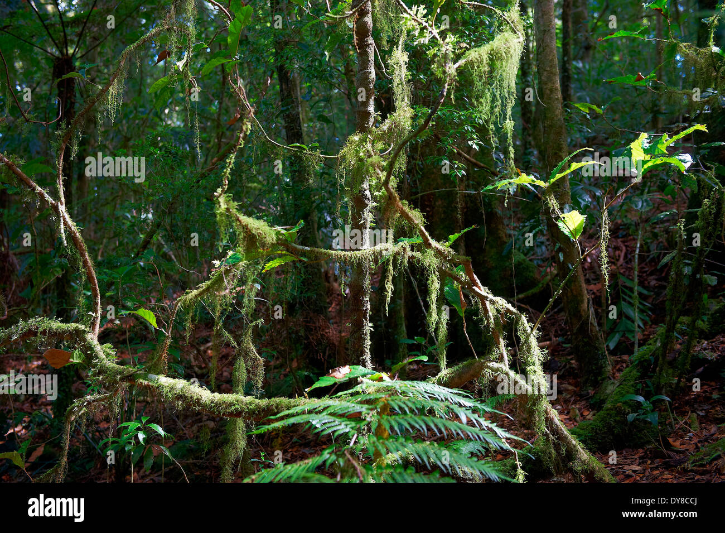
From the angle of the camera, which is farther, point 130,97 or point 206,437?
point 130,97

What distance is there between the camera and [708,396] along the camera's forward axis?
11.5 ft

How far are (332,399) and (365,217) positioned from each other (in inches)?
38.8

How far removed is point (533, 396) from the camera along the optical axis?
2.33 m

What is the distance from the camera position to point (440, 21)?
13.9ft

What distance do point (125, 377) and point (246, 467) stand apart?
0.94 m

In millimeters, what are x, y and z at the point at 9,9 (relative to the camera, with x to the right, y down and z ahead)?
(-3686, -2682, 5230)

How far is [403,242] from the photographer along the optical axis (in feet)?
7.82

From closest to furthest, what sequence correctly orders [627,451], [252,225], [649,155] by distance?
[252,225], [649,155], [627,451]

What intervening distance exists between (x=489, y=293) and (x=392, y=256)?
19.8 inches

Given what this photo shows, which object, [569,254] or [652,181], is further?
[652,181]

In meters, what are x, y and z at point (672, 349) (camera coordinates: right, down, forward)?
(2.19, 0.59, 3.53)

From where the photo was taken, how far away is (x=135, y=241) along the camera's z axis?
19.7ft

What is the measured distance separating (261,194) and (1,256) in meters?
2.76

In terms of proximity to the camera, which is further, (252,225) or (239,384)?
(239,384)

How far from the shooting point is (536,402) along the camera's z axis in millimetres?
2330

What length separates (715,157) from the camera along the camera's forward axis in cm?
400

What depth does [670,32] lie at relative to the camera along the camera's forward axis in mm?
3465

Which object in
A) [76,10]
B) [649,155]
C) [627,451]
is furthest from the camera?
[76,10]

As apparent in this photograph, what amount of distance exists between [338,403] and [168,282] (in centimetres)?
444

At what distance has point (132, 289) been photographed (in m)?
4.91

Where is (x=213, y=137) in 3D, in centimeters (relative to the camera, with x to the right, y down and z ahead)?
(-214, -184, 718)

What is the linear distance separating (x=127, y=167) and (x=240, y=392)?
3.83 metres
